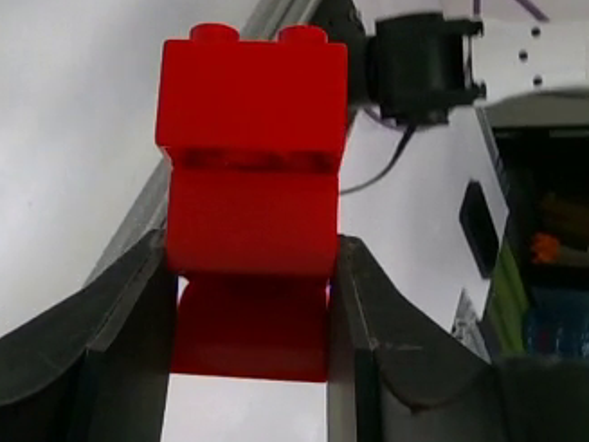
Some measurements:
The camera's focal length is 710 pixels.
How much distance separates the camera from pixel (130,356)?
10.1 cm
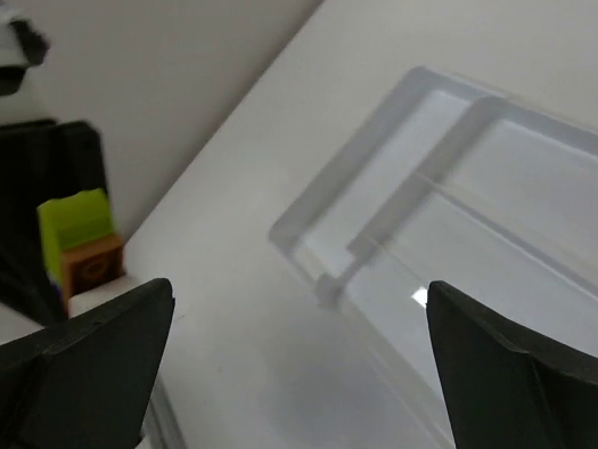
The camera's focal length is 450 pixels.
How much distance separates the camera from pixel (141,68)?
72.6 cm
